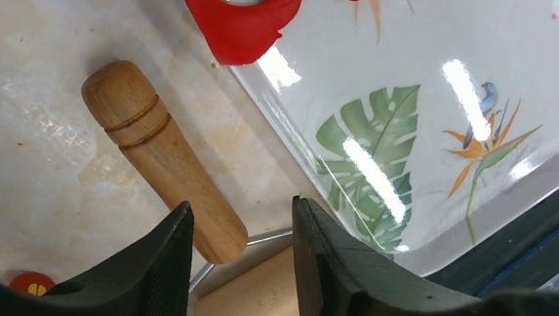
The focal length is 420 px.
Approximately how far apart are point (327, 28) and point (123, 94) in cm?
10.4

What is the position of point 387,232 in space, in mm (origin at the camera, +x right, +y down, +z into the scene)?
(75, 52, 302)

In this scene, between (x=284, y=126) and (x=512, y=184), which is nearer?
(x=284, y=126)

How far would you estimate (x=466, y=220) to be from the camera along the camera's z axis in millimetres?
321

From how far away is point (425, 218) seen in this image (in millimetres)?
307

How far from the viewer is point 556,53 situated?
26.8cm

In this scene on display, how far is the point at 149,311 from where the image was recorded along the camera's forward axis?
65 mm

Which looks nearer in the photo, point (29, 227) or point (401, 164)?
point (29, 227)

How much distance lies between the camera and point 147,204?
0.751 ft

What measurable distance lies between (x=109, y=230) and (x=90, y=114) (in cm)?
7.0

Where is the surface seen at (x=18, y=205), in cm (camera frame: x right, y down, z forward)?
(-13.3, 2.4, 20.3)

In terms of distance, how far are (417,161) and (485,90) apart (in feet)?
0.191

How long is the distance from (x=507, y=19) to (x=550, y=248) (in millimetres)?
233

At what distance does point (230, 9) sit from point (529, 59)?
0.189 metres

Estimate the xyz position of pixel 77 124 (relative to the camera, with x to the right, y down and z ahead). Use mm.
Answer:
(-97, -16, 195)

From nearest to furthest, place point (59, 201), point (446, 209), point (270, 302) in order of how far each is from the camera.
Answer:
point (59, 201) < point (270, 302) < point (446, 209)

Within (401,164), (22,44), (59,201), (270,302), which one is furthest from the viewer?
(401,164)

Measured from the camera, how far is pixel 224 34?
178 millimetres

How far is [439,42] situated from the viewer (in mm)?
237

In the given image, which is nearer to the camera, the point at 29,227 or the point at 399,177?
the point at 29,227

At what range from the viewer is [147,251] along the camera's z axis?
0.309 ft

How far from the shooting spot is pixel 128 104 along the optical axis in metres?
0.171

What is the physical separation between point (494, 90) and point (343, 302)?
234 millimetres
